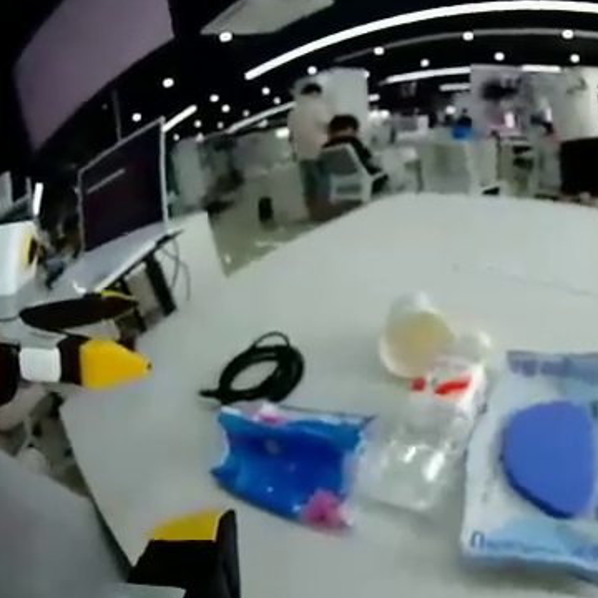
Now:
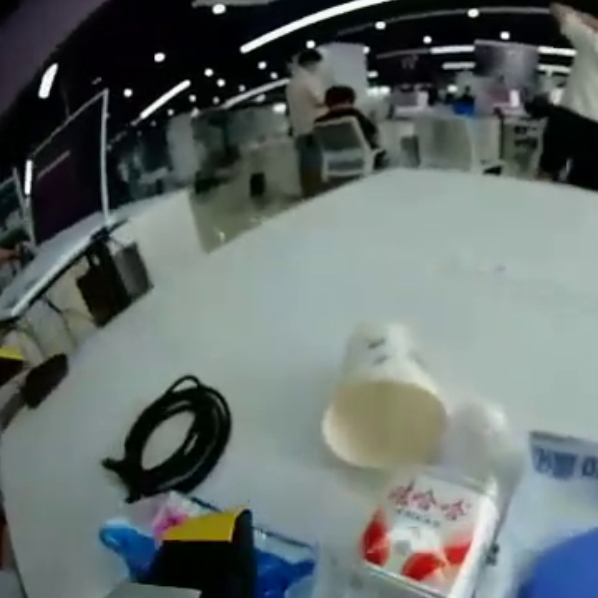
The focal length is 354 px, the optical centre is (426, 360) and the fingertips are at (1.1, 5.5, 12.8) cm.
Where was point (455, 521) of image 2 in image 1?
[462, 373]
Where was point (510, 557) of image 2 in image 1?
[496, 416]
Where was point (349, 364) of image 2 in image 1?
[394, 312]
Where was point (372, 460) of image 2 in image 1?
[410, 370]
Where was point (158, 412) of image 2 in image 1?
[244, 360]
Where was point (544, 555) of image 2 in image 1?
[518, 414]
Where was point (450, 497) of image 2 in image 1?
[460, 363]
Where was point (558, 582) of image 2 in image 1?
[528, 426]
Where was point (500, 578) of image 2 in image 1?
[490, 425]
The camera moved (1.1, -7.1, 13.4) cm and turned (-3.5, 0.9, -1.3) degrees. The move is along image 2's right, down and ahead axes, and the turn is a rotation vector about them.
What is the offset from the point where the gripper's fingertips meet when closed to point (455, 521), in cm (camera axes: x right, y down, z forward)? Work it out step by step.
In image 1: (462, 373)
Lens distortion: noticeable, but triangulation still works here
Corrected for the turn = (462, 373) rotated by (3.5, -0.9, 1.3) degrees = (456, 352)
Parallax in y = 352 - 521 = -169 px
Pixels from centre = 352 - 360 = -8 px
Depth = (focal length * move down - pixels from centre * move ahead) / parallax = (354 * (-7.1) - (-8) * 13.4) / (-169) = (-2513.4 - (-107.2)) / (-169) = -2406.2 / (-169) = 14.2 cm
Right of the camera ≈ 1.2 cm
Down from the camera ≈ 7.0 cm
From the fingertips = (right, down, depth) - fingertips = (1.2, 7.0, 14.2) - (1.1, 5.5, 12.8) = (0.1, 1.5, 1.4) cm
If I closed now, would that point be between the fingertips? maybe
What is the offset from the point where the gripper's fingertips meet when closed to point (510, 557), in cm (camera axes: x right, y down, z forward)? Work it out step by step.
In image 1: (496, 416)
Lens distortion: too large to triangulate
Depth ≈ 15.4 cm
Right of the camera ≈ 4.2 cm
Down from the camera ≈ 9.9 cm
From the fingertips = (right, down, depth) - fingertips = (4.2, 9.9, 15.4) - (1.1, 5.5, 12.8) = (3.1, 4.4, 2.6) cm
If I closed now, would that point be between the fingertips? no
